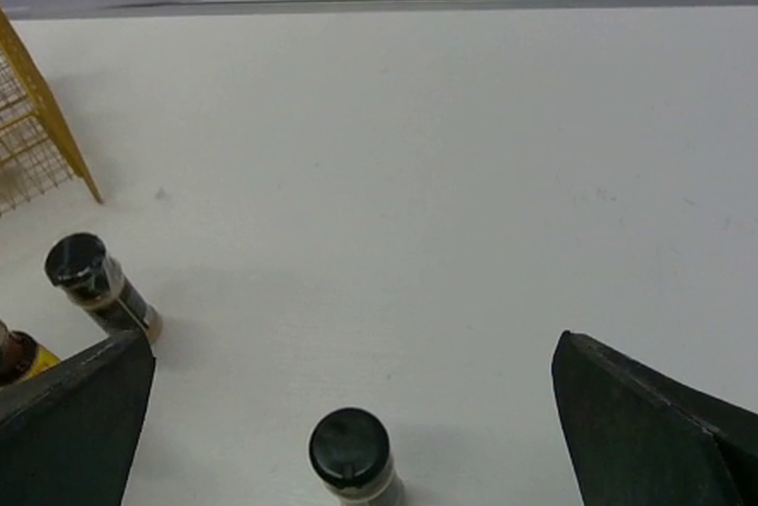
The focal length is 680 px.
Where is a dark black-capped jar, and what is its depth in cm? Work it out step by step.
Location: (82, 267)
Edge pixels: (86, 312), (122, 275)
Size in pixels = √((122 − 86)² + (312 − 275)²) = 52 px
Real size ≈ 3.5 cm
Depth = focal length × real size / size in pixels = 680 × 3.5 / 52 = 45.8 cm
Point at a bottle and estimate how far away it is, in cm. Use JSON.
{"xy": [24, 358], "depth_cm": 39.0}
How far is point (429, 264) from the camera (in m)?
0.512
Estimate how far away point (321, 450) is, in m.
0.336
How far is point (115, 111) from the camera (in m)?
0.676
